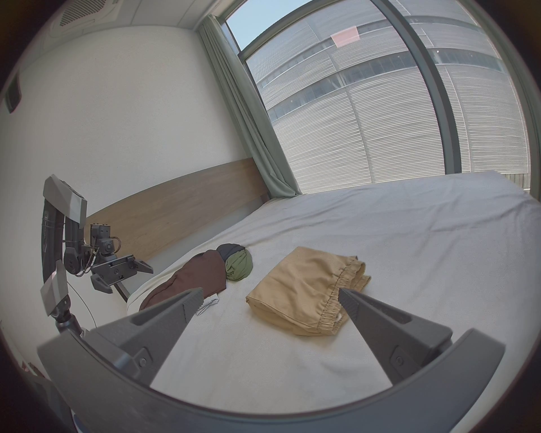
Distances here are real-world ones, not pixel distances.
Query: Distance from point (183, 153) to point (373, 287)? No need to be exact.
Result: 1302mm.
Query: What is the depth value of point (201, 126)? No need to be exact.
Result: 1082mm.
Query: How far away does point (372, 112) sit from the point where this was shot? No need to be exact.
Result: 797mm.
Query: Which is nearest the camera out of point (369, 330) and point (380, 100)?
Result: Point (369, 330).
